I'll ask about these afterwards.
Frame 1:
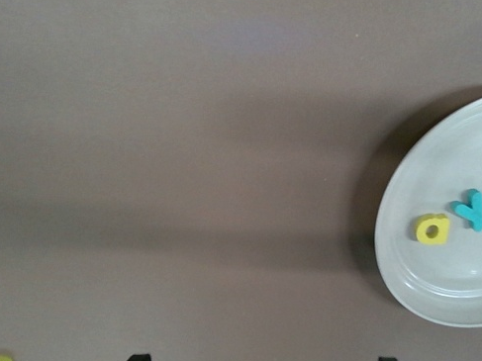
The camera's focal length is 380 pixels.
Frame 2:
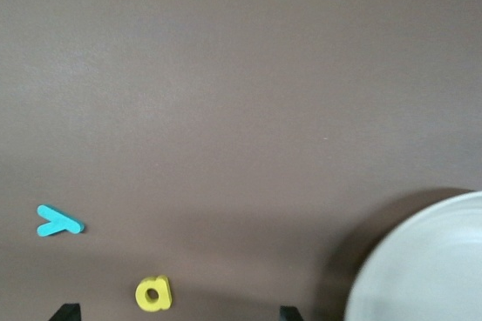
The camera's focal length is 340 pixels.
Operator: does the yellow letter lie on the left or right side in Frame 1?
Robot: right
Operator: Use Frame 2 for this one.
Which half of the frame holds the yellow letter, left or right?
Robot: left
